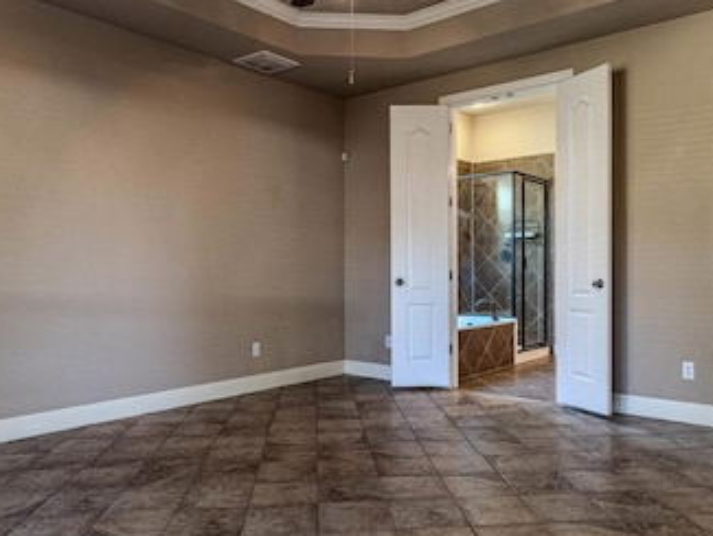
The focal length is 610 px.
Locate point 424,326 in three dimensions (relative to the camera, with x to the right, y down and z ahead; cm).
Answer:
(57, 49, 512)

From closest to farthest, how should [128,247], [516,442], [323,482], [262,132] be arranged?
[323,482], [516,442], [128,247], [262,132]

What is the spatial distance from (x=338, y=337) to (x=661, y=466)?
3.20 metres

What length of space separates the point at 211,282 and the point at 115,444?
4.99 feet

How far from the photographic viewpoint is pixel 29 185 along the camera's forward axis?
380cm

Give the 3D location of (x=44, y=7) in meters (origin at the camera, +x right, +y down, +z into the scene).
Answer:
(-1.91, -1.60, 3.86)

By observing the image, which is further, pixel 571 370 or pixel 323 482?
pixel 571 370

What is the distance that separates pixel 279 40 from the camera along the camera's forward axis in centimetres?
455

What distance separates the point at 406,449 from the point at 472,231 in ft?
15.6

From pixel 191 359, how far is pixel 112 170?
4.83 feet

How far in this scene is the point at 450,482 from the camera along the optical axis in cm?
292

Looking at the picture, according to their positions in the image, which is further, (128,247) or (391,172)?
(391,172)

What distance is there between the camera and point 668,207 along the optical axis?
158 inches

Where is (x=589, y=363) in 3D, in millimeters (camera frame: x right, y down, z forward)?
(1629, 669, 4225)

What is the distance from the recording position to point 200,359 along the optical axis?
4.70 m

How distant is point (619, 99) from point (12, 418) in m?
4.44

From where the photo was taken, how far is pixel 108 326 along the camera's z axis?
13.7 feet

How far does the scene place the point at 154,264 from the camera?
4.44 metres

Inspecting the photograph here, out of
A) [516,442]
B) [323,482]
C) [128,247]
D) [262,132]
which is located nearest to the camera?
[323,482]

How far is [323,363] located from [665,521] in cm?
356

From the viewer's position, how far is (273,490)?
9.32ft

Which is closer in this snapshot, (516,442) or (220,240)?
(516,442)

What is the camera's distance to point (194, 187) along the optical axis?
4676mm
